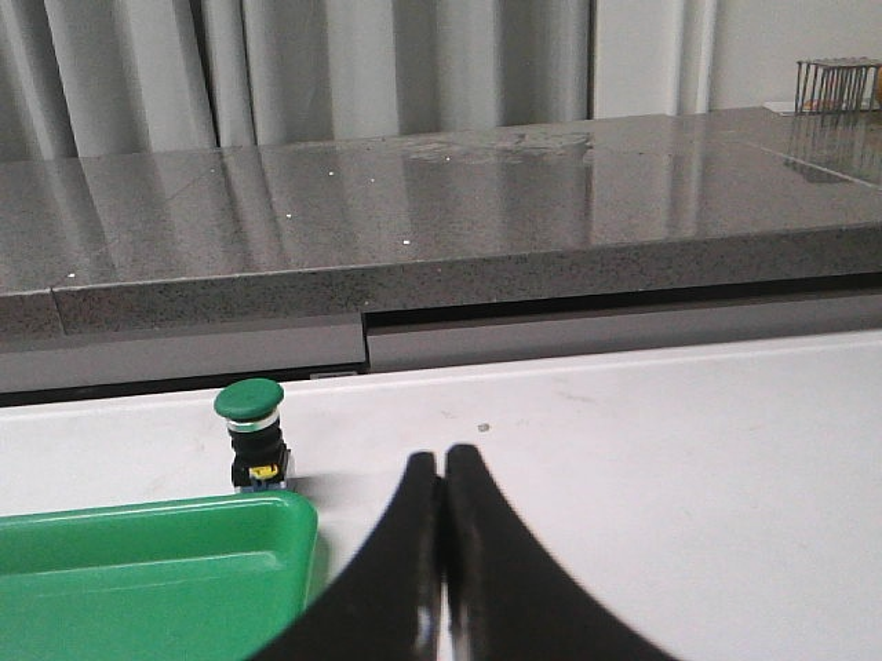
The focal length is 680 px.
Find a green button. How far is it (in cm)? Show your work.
Pixel: (251, 434)
Edges: (247, 381), (257, 489)
Span in pixels = √((257 - 247)² + (489 - 381)²) = 108 px
True span ≈ 6.3 cm
Depth = focal length · true span / span in pixels = 680 · 6.3 / 108 = 39.7 cm
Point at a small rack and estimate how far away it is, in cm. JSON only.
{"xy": [839, 81], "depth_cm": 105.6}
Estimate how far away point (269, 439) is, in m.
0.390
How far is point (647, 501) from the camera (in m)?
0.400
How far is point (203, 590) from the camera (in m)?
0.359
